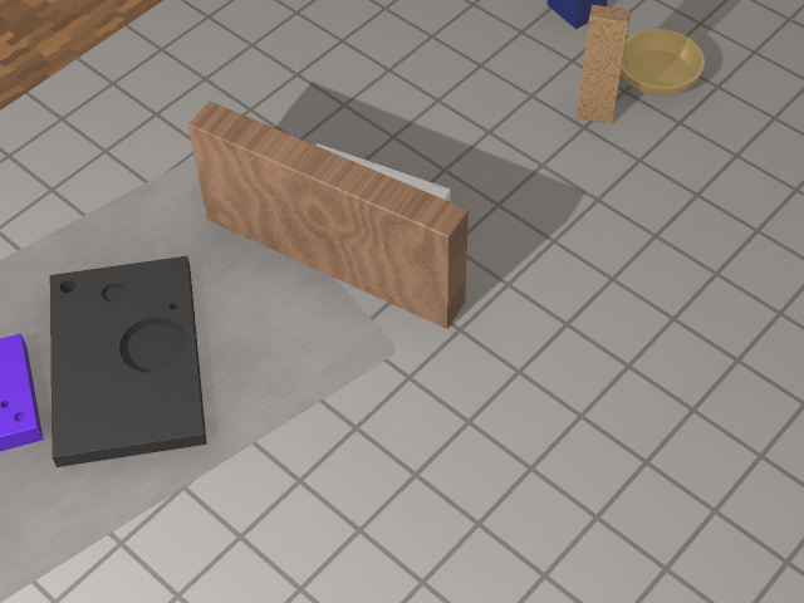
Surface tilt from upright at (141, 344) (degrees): 90
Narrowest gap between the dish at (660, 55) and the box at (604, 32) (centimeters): 2
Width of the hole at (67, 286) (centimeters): 1
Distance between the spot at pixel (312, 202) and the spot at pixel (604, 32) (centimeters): 26
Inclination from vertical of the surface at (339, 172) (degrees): 90
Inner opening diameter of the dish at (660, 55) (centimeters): 7
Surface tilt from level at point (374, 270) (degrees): 90
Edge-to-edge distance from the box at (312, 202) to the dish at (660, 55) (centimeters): 25
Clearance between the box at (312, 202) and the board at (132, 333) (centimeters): 4
